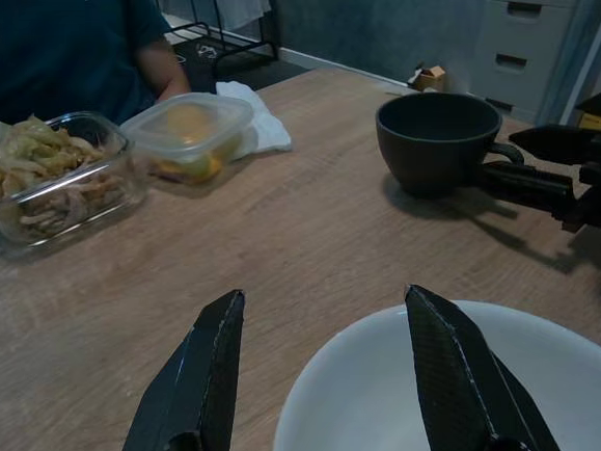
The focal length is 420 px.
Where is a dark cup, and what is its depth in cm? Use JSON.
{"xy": [444, 142], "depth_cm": 30.8}
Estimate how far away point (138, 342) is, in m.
0.282
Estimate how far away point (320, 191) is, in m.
0.398
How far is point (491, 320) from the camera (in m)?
0.210
